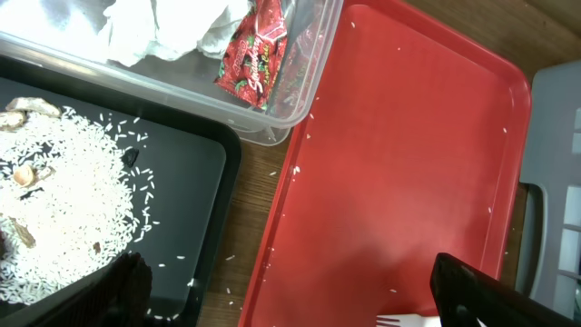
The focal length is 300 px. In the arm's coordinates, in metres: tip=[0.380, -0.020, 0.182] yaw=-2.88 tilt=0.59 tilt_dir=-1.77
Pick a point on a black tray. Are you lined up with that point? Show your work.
Black tray: pixel (192, 153)
Where the gripper would land: (231, 213)
Error right in the picture ~ -0.037 m
Error up in the picture ~ 0.054 m
Picture right, in the arm's axes = (cos(yaw), sin(yaw)) = (cos(-2.88), sin(-2.88)) = (-0.966, -0.259)
Picture up, in the arm's axes = (-sin(yaw), cos(yaw)) = (0.259, -0.966)
Move = error right * picture right + error up * picture up = -0.037 * (-0.966, -0.259) + 0.054 * (0.259, -0.966) = (0.050, -0.043) m
Goal = tip + move = (0.380, -0.020) + (0.050, -0.043) = (0.430, -0.063) m
Distance to move = sqrt(0.050**2 + (-0.043)**2) = 0.066 m
Lined up (within 0.02 m)? 0.066 >= 0.02, so no
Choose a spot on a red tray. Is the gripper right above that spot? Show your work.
Red tray: pixel (406, 146)
Where the gripper would land: (231, 213)
Error right in the picture ~ 0.193 m
Error up in the picture ~ 0.072 m
Picture right, in the arm's axes = (cos(yaw), sin(yaw)) = (cos(-2.88), sin(-2.88)) = (-0.966, -0.259)
Picture up, in the arm's axes = (-sin(yaw), cos(yaw)) = (0.259, -0.966)
Move = error right * picture right + error up * picture up = 0.193 * (-0.966, -0.259) + 0.072 * (0.259, -0.966) = (-0.168, -0.120) m
Goal = tip + move = (0.380, -0.020) + (-0.168, -0.120) = (0.212, -0.140) m
Distance to move = sqrt((-0.168)**2 + (-0.120)**2) = 0.206 m
Lined up (within 0.02 m)? 0.206 >= 0.02, so no
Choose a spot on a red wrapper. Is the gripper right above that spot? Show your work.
Red wrapper: pixel (255, 51)
Where the gripper would land: (231, 213)
Error right in the picture ~ 0.015 m
Error up in the picture ~ 0.150 m
Picture right, in the arm's axes = (cos(yaw), sin(yaw)) = (cos(-2.88), sin(-2.88)) = (-0.966, -0.259)
Picture up, in the arm's axes = (-sin(yaw), cos(yaw)) = (0.259, -0.966)
Move = error right * picture right + error up * picture up = 0.015 * (-0.966, -0.259) + 0.150 * (0.259, -0.966) = (0.024, -0.149) m
Goal = tip + move = (0.380, -0.020) + (0.024, -0.149) = (0.404, -0.169) m
Distance to move = sqrt(0.024**2 + (-0.149)**2) = 0.151 m
Lined up (within 0.02 m)? 0.151 >= 0.02, so no
